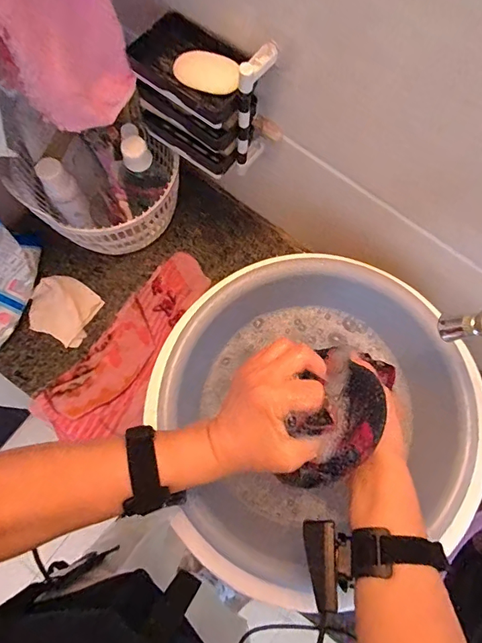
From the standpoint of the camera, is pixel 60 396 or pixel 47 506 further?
pixel 60 396

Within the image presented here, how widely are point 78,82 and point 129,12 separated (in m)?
0.09

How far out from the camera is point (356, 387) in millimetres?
368

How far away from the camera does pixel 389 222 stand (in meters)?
0.67

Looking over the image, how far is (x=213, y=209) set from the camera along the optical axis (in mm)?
745

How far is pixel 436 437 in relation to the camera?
53.0 cm

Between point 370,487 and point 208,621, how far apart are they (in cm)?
61.3

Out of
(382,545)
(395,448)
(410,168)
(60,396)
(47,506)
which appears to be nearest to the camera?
(47,506)

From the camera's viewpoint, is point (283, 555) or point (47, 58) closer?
point (47, 58)

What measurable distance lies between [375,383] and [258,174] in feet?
1.52

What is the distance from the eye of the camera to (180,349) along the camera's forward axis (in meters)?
0.51

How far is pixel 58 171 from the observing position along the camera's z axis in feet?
1.88

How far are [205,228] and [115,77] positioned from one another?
0.29 metres

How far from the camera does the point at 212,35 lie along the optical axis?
0.47m

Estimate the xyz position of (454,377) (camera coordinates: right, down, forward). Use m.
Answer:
(0.255, 0.067, 0.517)

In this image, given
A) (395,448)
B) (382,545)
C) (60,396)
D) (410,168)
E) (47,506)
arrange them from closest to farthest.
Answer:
(47,506) → (382,545) → (395,448) → (410,168) → (60,396)

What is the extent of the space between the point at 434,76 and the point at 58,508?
546mm

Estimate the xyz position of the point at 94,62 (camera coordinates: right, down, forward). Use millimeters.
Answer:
(-148, -263, 449)

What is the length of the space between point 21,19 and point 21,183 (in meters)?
0.28

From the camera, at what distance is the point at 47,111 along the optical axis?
0.46m

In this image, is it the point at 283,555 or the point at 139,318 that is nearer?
the point at 283,555

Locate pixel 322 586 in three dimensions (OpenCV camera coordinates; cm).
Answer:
(6.9, 22.2, 37.3)

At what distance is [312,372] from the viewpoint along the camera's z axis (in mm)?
358
